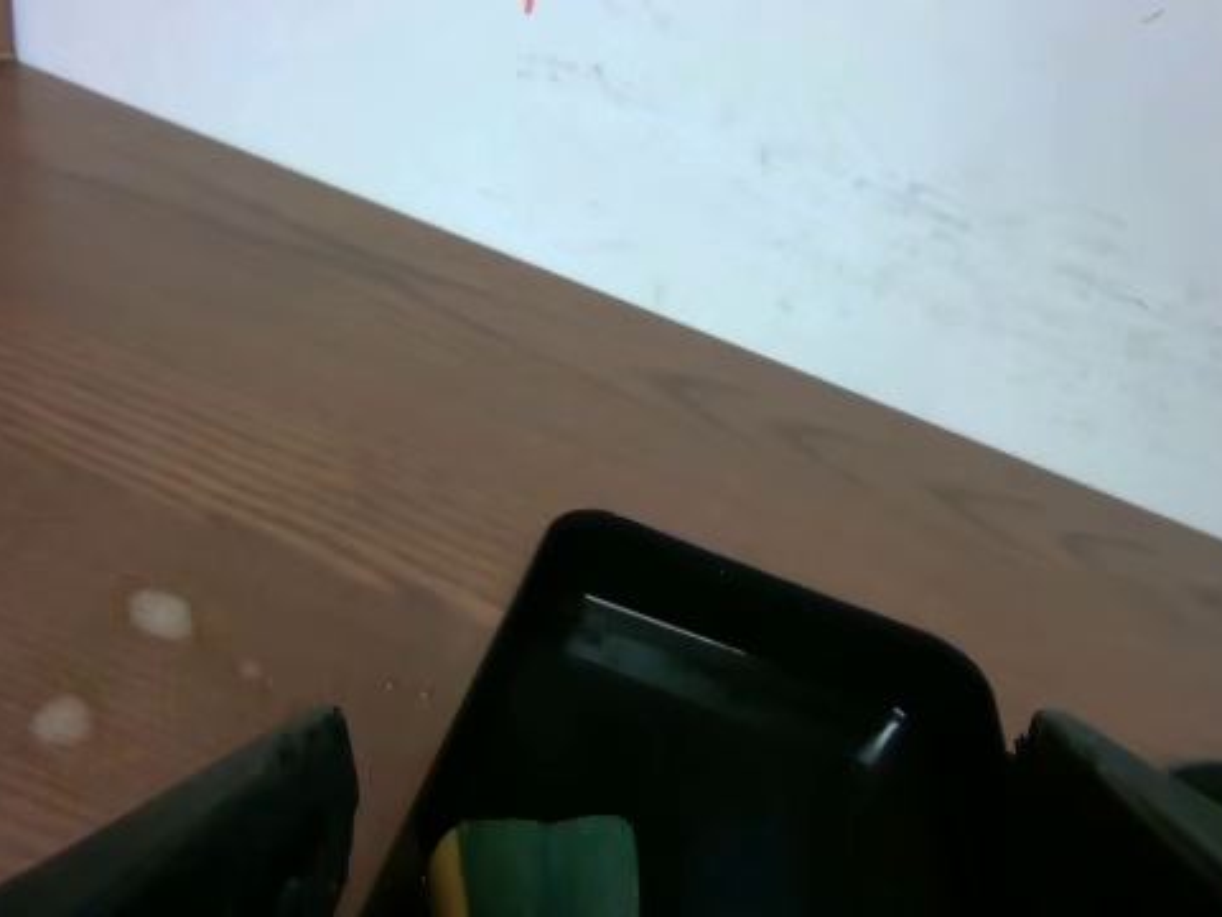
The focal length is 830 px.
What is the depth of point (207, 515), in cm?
30.9
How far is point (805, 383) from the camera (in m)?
0.599
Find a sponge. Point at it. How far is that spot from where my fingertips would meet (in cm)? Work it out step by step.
Where the fingertips would meet: at (677, 753), depth ≈ 9.5 cm
Sponge: at (533, 869), depth ≈ 22.1 cm
Forward = object depth − fingertip depth = 22.1 − 9.5 = 12.6 cm
Right of the fingertips ≈ -4.0 cm
Down from the fingertips ≈ 7.6 cm
Distance = √(forward² + right² + down²) = √(12.6² + (-4.0)² + 7.6²) = 15.2 cm
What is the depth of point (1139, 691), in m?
0.437
